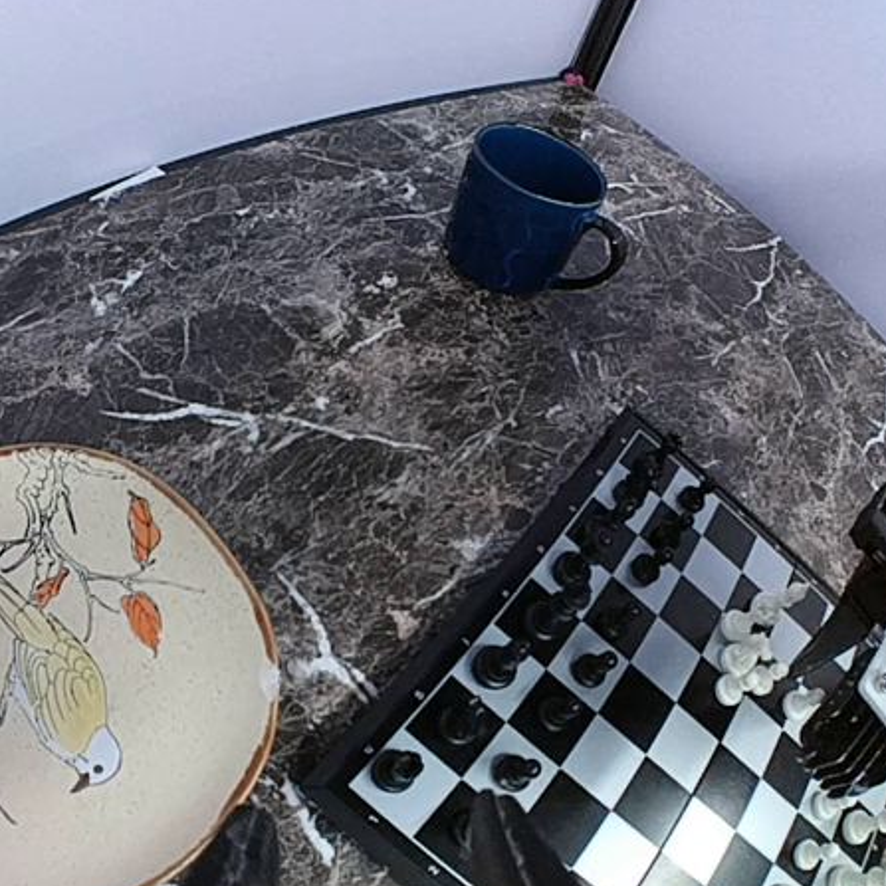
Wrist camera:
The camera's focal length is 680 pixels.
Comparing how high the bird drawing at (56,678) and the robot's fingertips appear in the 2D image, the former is higher.
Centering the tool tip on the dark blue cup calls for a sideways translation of 9.1 cm to the right.
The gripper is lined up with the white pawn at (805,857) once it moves 21.4 cm to the right and 18.5 cm down.
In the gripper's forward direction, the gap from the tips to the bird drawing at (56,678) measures 13.1 cm.
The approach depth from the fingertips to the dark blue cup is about 34.6 cm.
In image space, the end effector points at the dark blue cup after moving up.
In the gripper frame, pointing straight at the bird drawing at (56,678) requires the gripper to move down.
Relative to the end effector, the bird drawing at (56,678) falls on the left.
